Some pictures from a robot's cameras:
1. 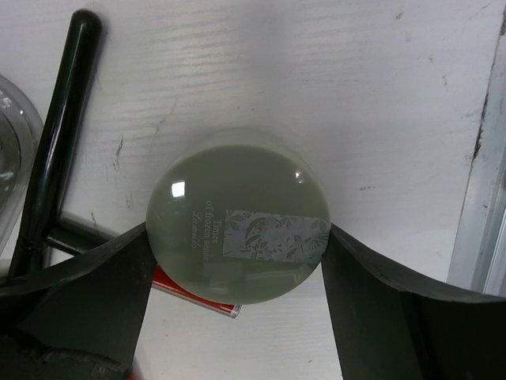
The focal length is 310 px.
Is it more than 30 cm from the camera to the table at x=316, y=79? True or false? False
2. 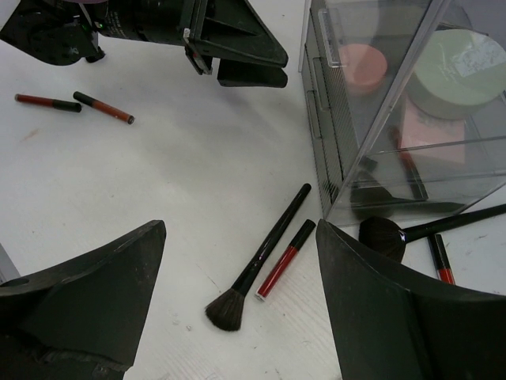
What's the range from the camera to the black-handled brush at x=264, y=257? 34.5 cm
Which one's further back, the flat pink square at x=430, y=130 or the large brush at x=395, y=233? The large brush
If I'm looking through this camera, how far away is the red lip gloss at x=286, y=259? 34.1 cm
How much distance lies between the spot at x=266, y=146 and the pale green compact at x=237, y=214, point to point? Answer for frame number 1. 2.8 cm
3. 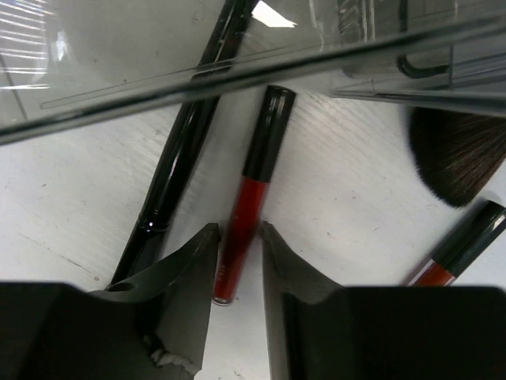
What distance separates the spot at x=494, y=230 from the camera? 14.2 cm
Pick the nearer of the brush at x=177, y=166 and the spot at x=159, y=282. The spot at x=159, y=282
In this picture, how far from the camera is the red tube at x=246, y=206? 13.7 cm
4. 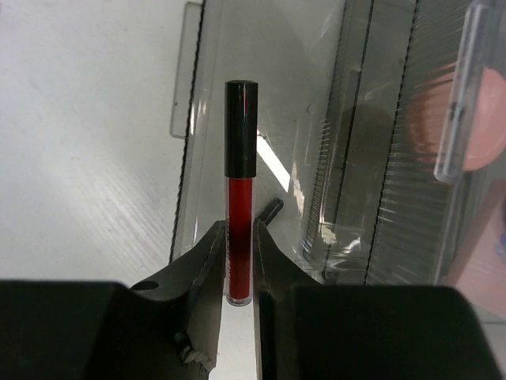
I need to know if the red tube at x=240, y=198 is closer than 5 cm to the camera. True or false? False
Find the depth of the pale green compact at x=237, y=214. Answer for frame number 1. 12.1 cm
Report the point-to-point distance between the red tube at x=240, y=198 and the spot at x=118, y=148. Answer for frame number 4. 16.5 cm
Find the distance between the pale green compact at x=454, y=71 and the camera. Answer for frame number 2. 25.5 cm
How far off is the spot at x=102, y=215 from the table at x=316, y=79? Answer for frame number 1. 12.2 cm
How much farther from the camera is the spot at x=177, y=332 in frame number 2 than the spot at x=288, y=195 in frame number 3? 17.8 cm
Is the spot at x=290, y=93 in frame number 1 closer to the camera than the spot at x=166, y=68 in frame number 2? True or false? True
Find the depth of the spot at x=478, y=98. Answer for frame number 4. 12.1 cm
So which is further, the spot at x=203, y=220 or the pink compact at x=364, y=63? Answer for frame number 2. The spot at x=203, y=220
